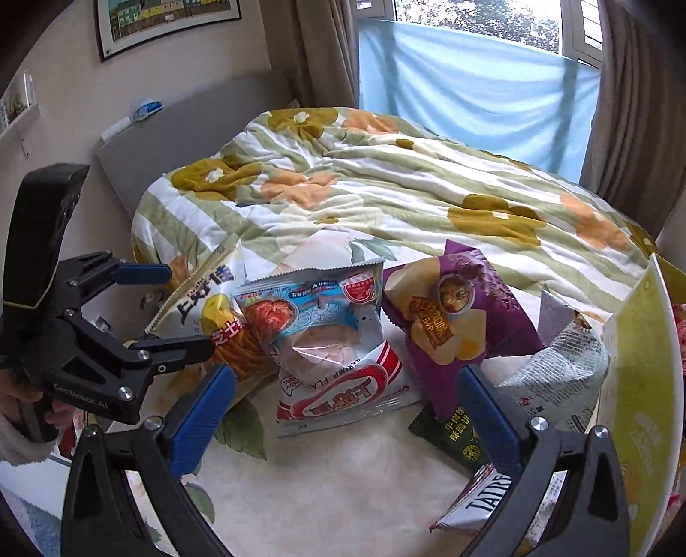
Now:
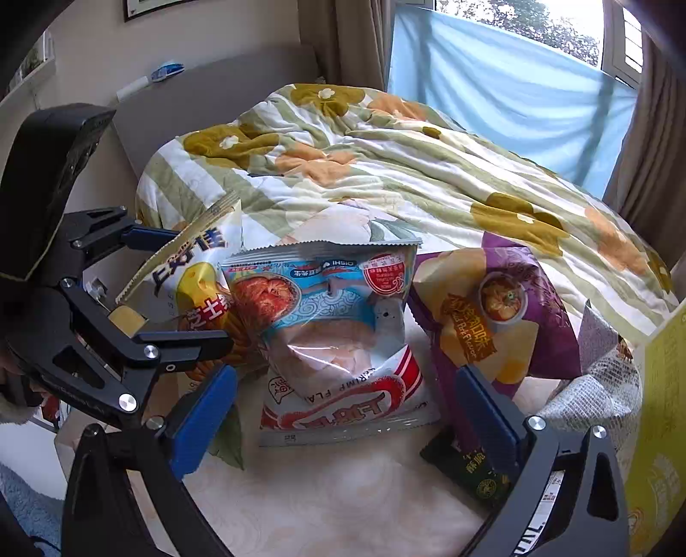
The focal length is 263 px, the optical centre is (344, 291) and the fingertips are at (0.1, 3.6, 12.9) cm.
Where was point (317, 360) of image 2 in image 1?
[315, 357]
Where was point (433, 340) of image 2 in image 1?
[406, 334]
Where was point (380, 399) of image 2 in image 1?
[368, 384]
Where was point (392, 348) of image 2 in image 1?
[373, 344]
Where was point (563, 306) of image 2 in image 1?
[513, 294]
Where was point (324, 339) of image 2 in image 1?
[319, 341]
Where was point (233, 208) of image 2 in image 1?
[235, 246]
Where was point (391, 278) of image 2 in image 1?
[364, 290]
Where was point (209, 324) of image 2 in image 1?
[229, 341]
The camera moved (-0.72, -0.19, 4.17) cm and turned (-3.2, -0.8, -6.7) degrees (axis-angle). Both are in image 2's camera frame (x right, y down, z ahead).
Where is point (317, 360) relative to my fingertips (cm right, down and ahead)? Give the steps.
Match in image 1: (315, 357)
Lens distortion: small
Corrected for the turn = (315, 357) rotated by (3.2, 0.8, 6.7) degrees = (312, 338)
Parallax in y = 338 − 360 = -22 px
Pixels from centre = 338 − 291 = 47 px
Depth = (focal length × move down − pixels from centre × move ahead) / parallax = (263 × (-0.19) − 47 × 4.17) / (-22) = (-49.97 − 195.99) / (-22) = -245.96 / (-22) = 11.2 cm
Right of the camera = (x − centre x) × depth / focal length = (317 − 344) × 11.2 / 263 = -1.1 cm
Down from the camera = (y − centre y) × depth / focal length = (360 − 291) × 11.2 / 263 = 2.9 cm
Offset = (right, down, depth) − fingertips = (-1.1, 2.9, 11.2) − (0.1, 3.6, 12.9) = (-1.2, -0.7, -1.7) cm
Between the fingers? maybe
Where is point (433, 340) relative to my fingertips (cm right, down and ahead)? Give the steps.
Match in image 1: (406, 334)
Lens distortion: too large to triangulate
Depth by eye ≈ 14.7 cm
Right of the camera ≈ 5.3 cm
Down from the camera ≈ 2.9 cm
Offset = (right, down, depth) − fingertips = (5.3, 2.9, 14.7) − (0.1, 3.6, 12.9) = (5.2, -0.7, 1.8) cm
Between the fingers? no
